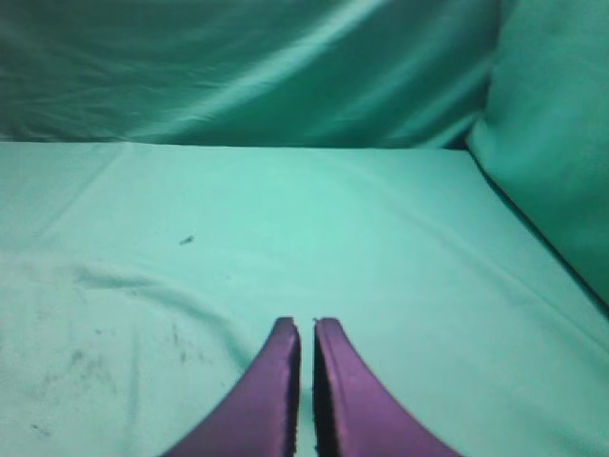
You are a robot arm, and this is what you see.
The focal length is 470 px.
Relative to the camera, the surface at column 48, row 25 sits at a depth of 65.3 cm.
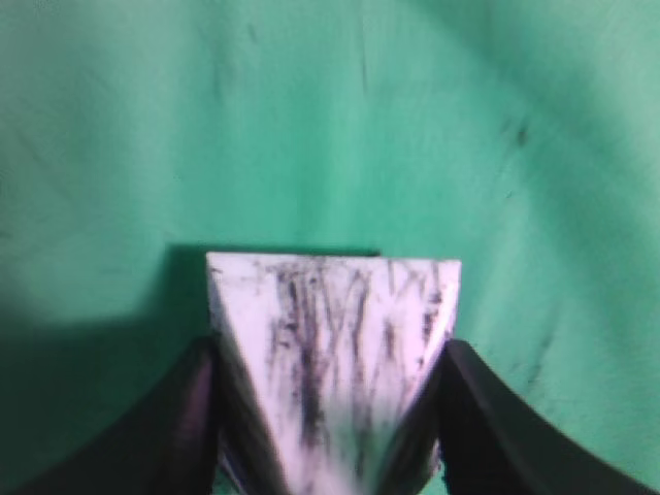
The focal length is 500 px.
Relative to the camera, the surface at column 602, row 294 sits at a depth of 17.8 cm.
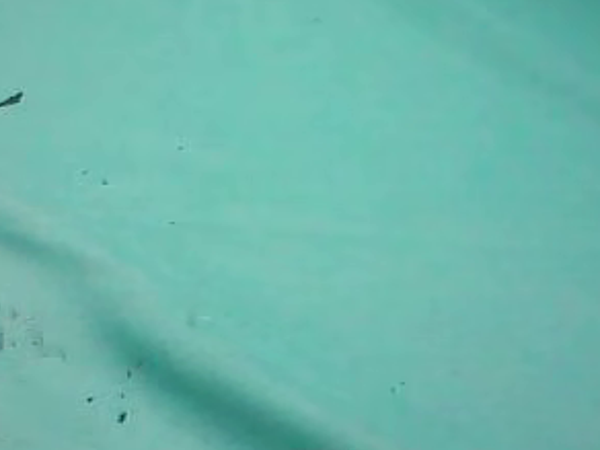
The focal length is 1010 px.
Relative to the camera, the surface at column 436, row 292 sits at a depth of 36.3 cm.
